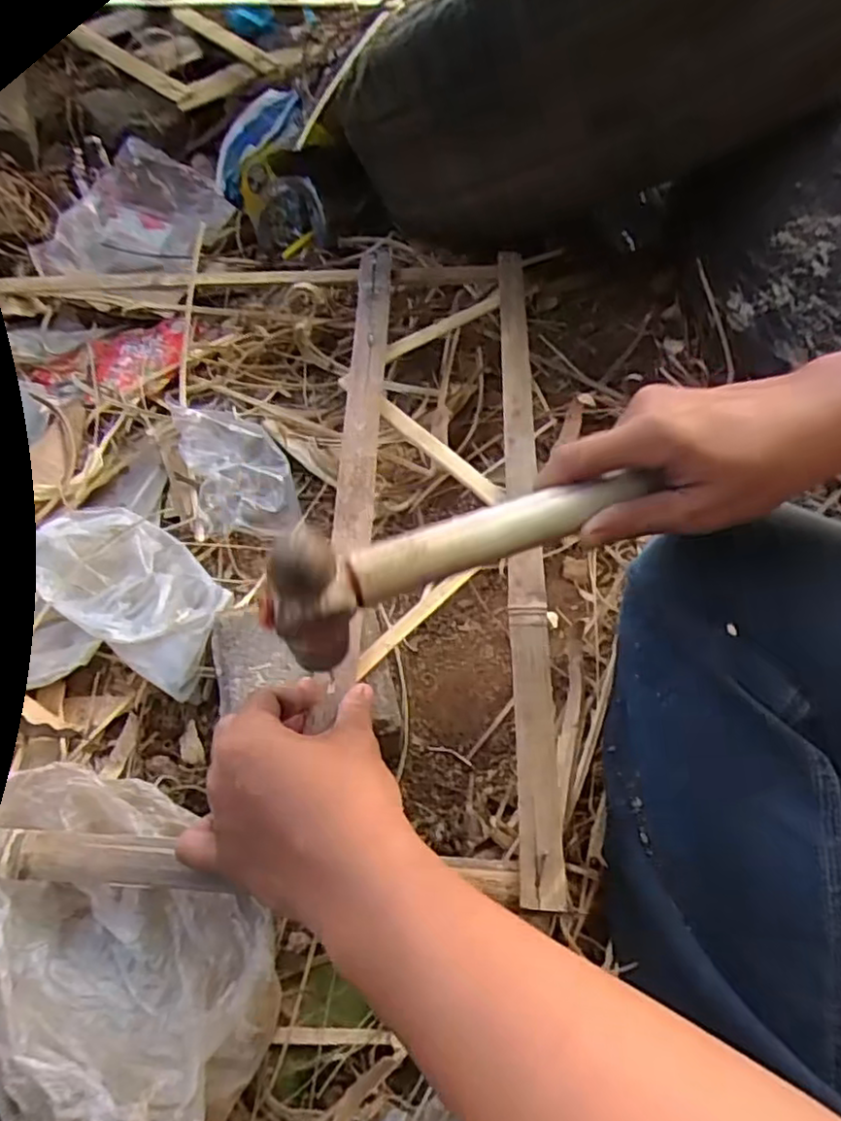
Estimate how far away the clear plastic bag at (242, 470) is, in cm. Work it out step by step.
Endpoints: (207, 405), (207, 538)
Actual size: about 10.0 cm
Size in the image = 538 - 405 = 133 px
Focal length: about 680 px
Depth = focal length * actual size / size in the image = 680 * 10.0 / 133 = 51.1 cm
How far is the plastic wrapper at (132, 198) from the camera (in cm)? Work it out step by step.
Endpoints: (149, 145), (40, 273)
Actual size: about 17.9 cm
Size in the image = sqrt((149 - 40)^2 + (273 - 145)^2) = 168 px
Depth = focal length * actual size / size in the image = 680 * 17.9 / 168 = 72.5 cm
